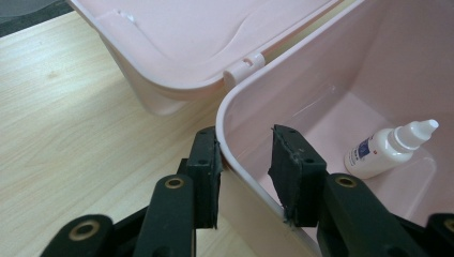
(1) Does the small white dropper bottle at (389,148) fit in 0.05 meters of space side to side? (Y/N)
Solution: Y
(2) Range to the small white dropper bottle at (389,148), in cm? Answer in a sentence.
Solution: From where the picture was taken, the small white dropper bottle at (389,148) is about 18.1 centimeters away.
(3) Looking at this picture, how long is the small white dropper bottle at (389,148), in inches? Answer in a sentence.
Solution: The longest side of the small white dropper bottle at (389,148) is approximately 3.2 inches.
